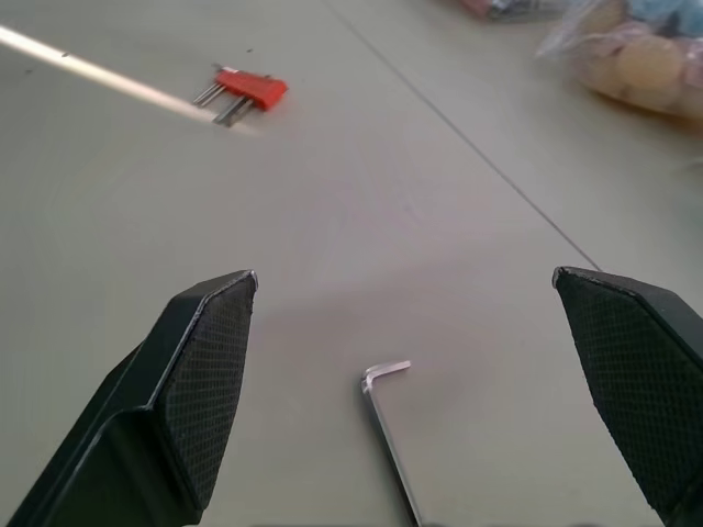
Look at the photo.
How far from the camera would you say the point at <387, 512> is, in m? Roughly 0.161m.
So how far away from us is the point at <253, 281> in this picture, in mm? Roughly 105mm.
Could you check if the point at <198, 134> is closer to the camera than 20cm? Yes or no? No.
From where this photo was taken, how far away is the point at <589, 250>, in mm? Roughly 292mm.
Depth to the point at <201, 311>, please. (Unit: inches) Roughly 2.9in.
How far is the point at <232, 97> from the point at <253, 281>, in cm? Roughly 25.2cm.
